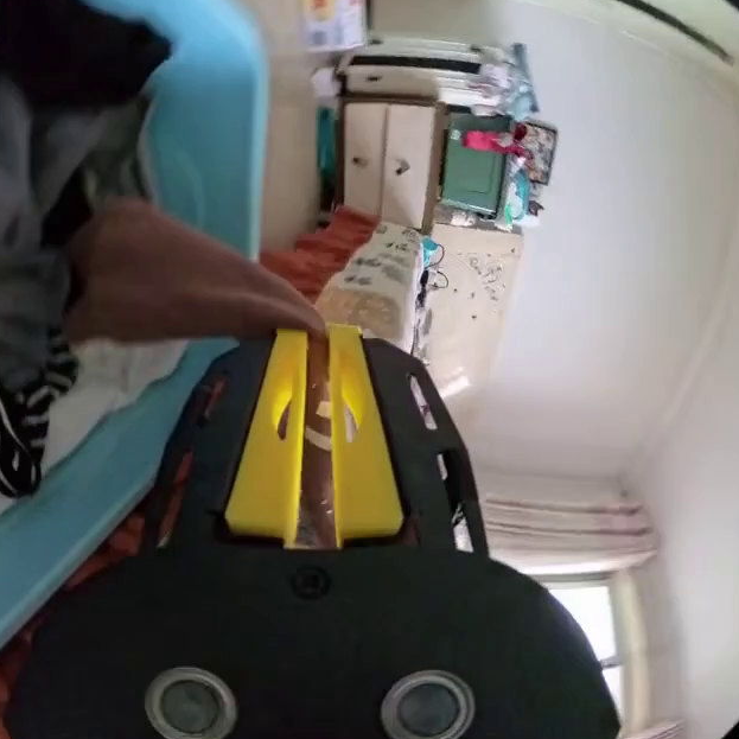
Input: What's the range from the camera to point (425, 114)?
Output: 104.3 centimeters
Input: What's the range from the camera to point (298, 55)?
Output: 76.1 centimeters
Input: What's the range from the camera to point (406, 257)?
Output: 99.6 centimeters
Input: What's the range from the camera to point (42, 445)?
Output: 16.7 centimeters
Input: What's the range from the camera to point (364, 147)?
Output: 114.2 centimeters
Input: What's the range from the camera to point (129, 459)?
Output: 23.8 centimeters
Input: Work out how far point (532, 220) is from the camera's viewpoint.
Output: 161.4 centimeters
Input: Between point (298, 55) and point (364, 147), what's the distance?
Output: 45.7 centimeters
